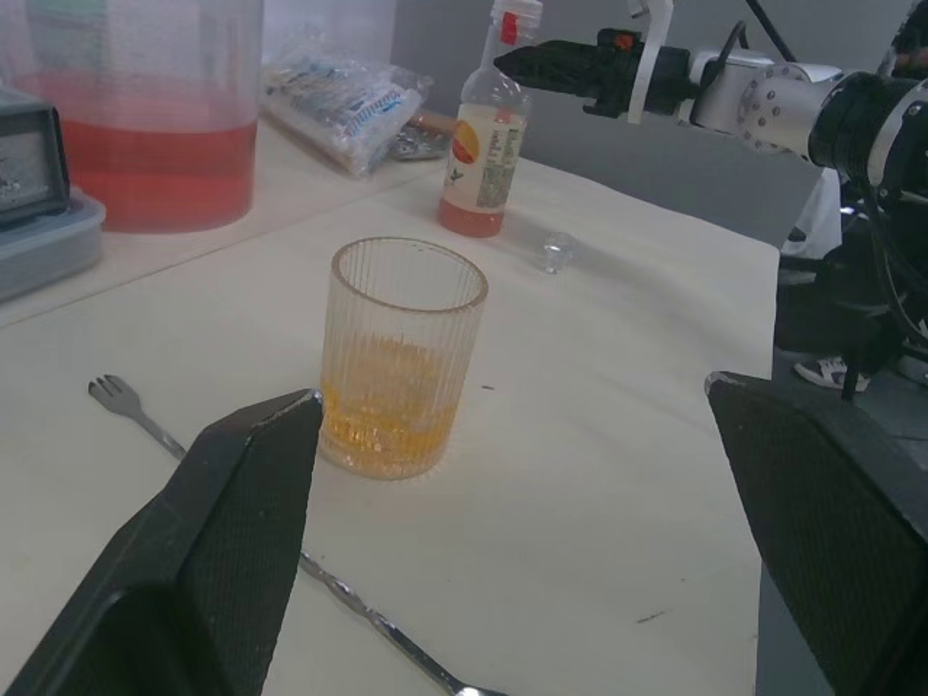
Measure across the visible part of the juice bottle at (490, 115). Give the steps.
Physical size ~ 5.8 cm
Endpoints: (460, 109), (525, 123)
Size in pixels = sqrt((525 - 460)**2 + (123 - 109)**2) = 66 px
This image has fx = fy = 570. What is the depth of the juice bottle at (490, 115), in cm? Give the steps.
Distance = focal length * physical size / size in pixels = 570 * 5.8 / 66 = 50.1 cm
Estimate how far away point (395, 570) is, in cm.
22.9
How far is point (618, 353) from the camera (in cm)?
40.9
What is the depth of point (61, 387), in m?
0.274
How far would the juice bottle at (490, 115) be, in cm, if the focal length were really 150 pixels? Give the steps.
Distance = focal length * physical size / size in pixels = 150 * 5.8 / 66 = 13.2 cm
